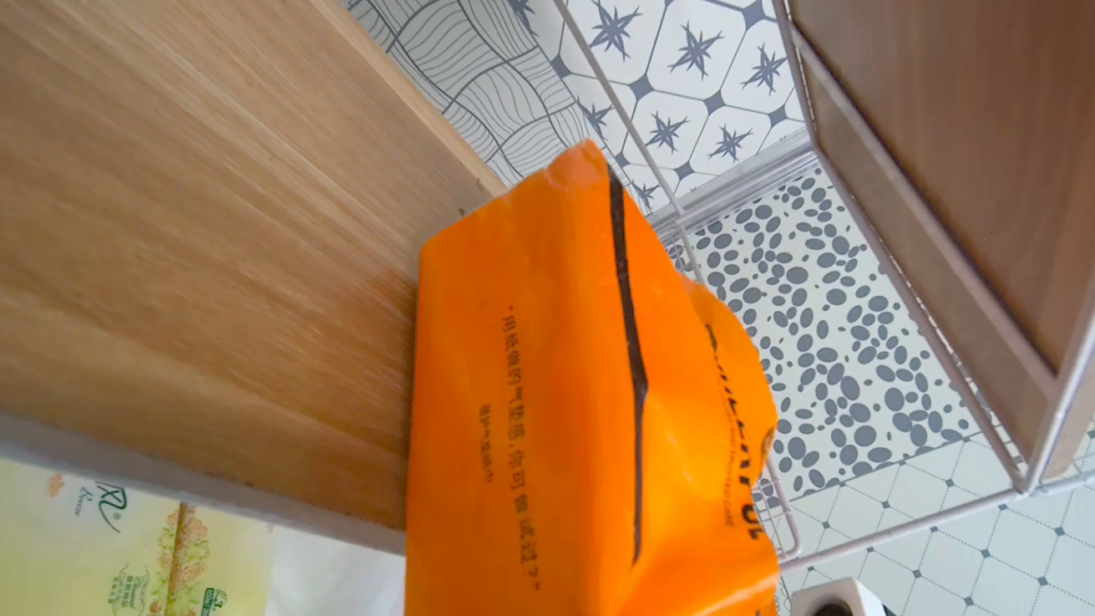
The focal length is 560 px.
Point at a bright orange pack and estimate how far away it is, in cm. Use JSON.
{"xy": [594, 408], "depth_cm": 10.9}
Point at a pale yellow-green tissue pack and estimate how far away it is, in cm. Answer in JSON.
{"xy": [14, 565], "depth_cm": 21.3}
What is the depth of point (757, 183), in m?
0.670
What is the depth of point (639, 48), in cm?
49.9
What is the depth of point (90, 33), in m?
0.115
